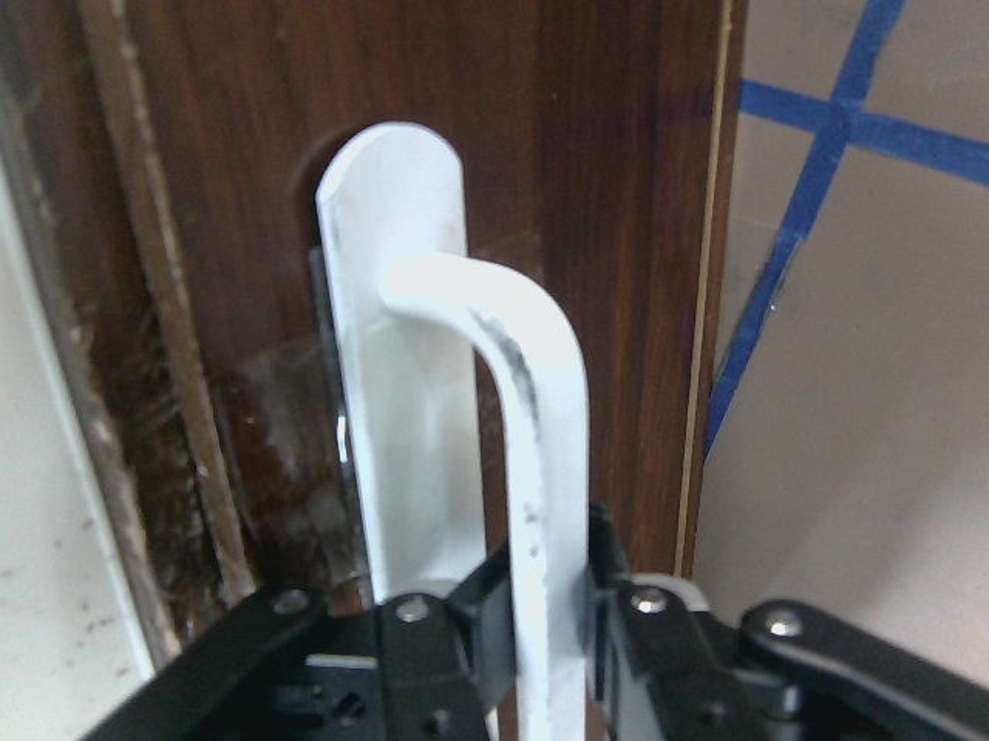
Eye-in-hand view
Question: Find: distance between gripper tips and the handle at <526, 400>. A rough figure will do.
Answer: 58 mm

